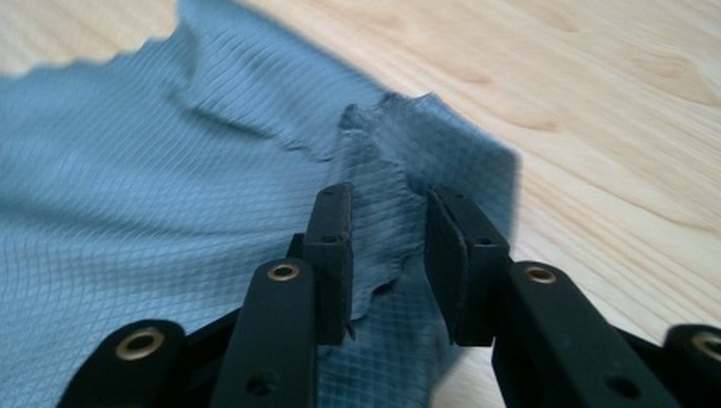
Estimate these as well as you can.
- Point to the cloth. Not visible? Then just say 'not visible'.
- (374,170)
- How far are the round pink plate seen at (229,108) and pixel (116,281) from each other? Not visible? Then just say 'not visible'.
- not visible
